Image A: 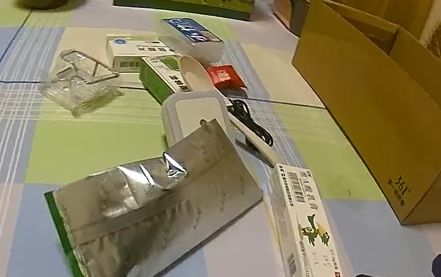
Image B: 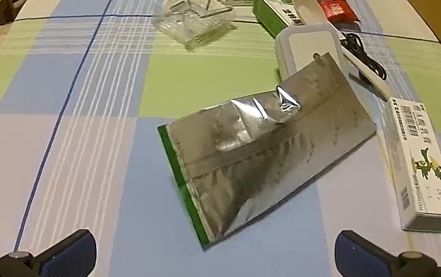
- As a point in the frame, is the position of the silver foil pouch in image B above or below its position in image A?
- Above.
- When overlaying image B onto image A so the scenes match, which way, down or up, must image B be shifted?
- Down.
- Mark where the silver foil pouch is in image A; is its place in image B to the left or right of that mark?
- Right.
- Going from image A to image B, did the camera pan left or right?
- Left.
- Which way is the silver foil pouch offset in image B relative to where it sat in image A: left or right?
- Right.
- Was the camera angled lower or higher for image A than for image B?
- Higher.
